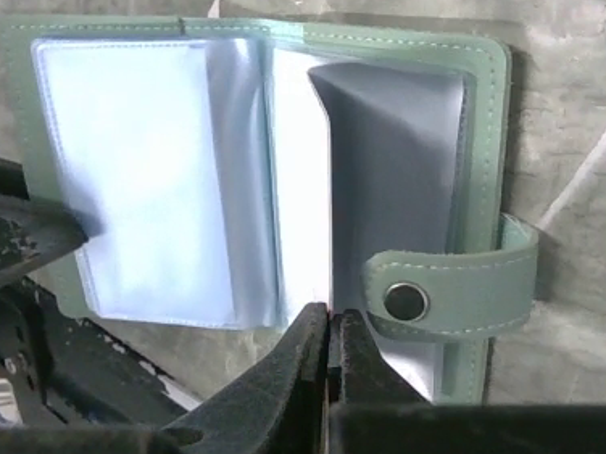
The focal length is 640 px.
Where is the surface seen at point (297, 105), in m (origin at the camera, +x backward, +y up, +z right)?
(-0.172, 0.032, -0.001)

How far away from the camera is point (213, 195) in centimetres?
19.1

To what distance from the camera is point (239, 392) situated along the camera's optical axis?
9.4 cm

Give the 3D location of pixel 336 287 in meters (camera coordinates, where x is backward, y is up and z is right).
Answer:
(-0.179, -0.017, 0.010)

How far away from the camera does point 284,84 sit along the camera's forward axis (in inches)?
6.84

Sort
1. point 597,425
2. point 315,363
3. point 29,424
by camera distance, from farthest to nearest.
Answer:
point 29,424, point 315,363, point 597,425

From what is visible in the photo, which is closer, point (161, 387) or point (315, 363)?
point (315, 363)

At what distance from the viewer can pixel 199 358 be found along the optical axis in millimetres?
265

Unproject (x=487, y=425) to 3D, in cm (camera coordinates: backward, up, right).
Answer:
(-3.3, -1.1, 1.0)

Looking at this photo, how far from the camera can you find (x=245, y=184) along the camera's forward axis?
19.0 centimetres

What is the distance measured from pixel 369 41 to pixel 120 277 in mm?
116

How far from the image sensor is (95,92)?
7.45 inches

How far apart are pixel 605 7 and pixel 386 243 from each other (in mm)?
76

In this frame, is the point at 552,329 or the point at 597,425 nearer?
the point at 597,425

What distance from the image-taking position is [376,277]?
142mm

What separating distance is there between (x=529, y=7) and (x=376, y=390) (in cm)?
8.9

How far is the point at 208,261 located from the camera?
0.20m

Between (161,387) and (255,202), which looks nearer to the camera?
(255,202)

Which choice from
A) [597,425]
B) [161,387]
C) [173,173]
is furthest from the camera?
[161,387]

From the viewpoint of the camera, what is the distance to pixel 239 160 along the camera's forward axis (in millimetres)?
187

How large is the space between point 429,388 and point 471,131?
2.98 inches

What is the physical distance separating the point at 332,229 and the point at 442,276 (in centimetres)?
4.4

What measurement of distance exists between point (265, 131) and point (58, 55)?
0.06 meters
